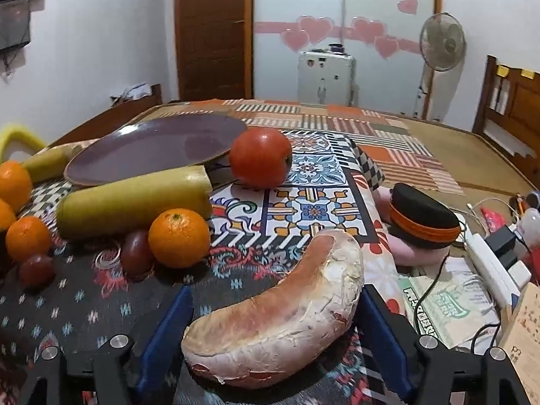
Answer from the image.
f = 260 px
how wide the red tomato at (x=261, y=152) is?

4.6 centimetres

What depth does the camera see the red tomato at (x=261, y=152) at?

18.0 centimetres

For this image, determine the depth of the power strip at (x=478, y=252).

33.9 centimetres

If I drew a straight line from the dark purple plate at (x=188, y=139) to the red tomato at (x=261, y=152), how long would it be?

13.0 centimetres

